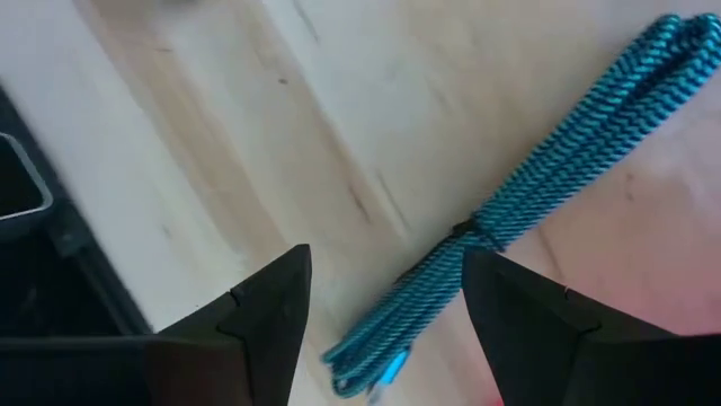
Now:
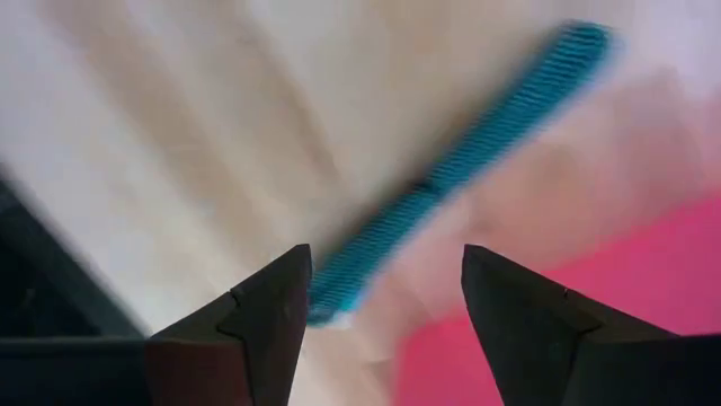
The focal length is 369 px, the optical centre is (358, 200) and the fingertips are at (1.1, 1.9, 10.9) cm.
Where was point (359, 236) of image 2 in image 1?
[398, 285]
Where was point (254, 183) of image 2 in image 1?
[292, 228]
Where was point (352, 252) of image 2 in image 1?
[389, 302]
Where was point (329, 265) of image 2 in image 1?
[366, 318]
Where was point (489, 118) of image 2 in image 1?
[549, 145]
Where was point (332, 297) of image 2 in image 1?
[368, 361]
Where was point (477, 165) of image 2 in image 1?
[538, 201]
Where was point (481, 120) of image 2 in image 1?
[540, 146]
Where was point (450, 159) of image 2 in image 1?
[501, 197]
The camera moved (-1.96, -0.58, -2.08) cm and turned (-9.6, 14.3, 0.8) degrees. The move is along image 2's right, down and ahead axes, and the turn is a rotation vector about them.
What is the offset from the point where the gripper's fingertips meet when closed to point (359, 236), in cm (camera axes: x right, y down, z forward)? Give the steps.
In image 1: (398, 285)
Lens distortion: small
Corrected for the turn = (398, 285) rotated by (9.6, -14.3, -0.8) degrees = (306, 222)
Parallax in x = 306 − 359 = -53 px
Pixels from centre = 306 − 358 = -52 px
Depth = (focal length × move right − pixels from centre × move ahead) ÷ parallax = (369 × (-1.96) − (-52) × (-2.08)) ÷ (-53) = (-723.24 − 108.16) ÷ (-53) = -831.4 ÷ (-53) = 15.7 cm
Right of the camera = (x − centre x) × depth ÷ focal length = (359 − 358) × 15.7 ÷ 369 = 0.0 cm
Down from the camera = (y − centre y) × depth ÷ focal length = (236 − 200) × 15.7 ÷ 369 = 1.5 cm
Offset = (right, down, depth) − fingertips = (0.0, 1.5, 15.7) − (1.1, 1.9, 10.9) = (-1.1, -0.4, 4.8) cm
Would closing now pinch that exact spot? no
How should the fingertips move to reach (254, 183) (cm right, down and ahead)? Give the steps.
In image 1: (292, 228)
Lens distortion: small
Corrected for the turn = (292, 228) rotated by (9.6, -14.3, -0.8) degrees = (190, 167)
Parallax in x = 190 − 254 = -64 px
Pixels from centre = 190 − 358 = -168 px
Depth = (focal length × move right − pixels from centre × move ahead) ÷ parallax = (369 × (-1.96) − (-168) × (-2.08)) ÷ (-64) = (-723.24 − 349.44) ÷ (-64) = -1072.68 ÷ (-64) = 16.8 cm
Right of the camera = (x − centre x) × depth ÷ focal length = (254 − 358) × 16.8 ÷ 369 = -4.7 cm
Down from the camera = (y − centre y) × depth ÷ focal length = (183 − 200) × 16.8 ÷ 369 = -0.8 cm
Offset = (right, down, depth) − fingertips = (-4.7, -0.8, 16.8) − (1.1, 1.9, 10.9) = (-5.8, -2.7, 5.9) cm
Would closing now pinch that exact spot? no
